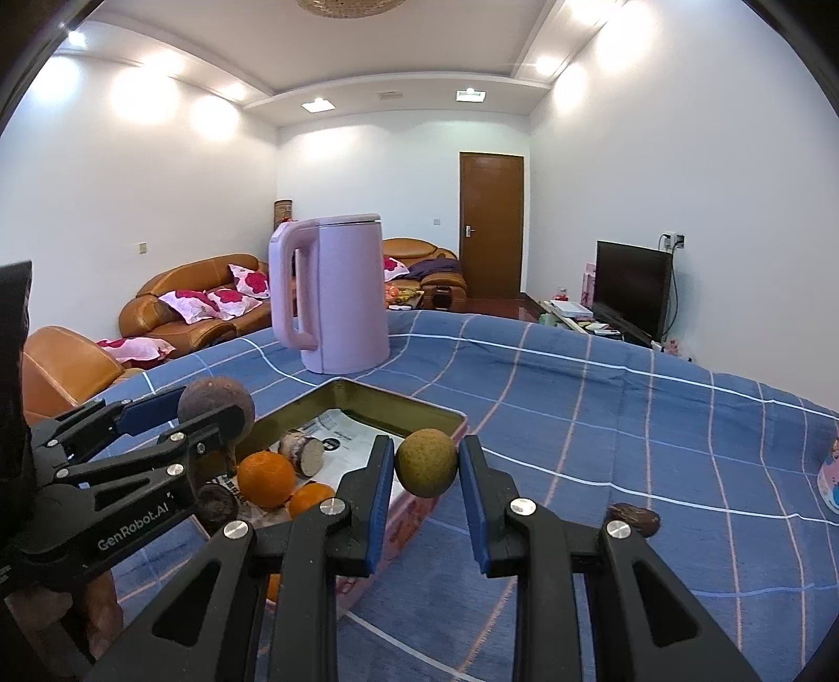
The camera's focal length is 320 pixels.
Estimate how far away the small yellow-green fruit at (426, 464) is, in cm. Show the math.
Actual size: about 2.7 cm
Opposite edges: (426, 429), (426, 498)
Size in the image = 498 - 429 = 69 px
Depth = focal length * actual size / size in the image = 320 * 2.7 / 69 = 12.5 cm
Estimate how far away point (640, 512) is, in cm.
16.8
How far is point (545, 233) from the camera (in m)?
3.311
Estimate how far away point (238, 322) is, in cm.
204.5
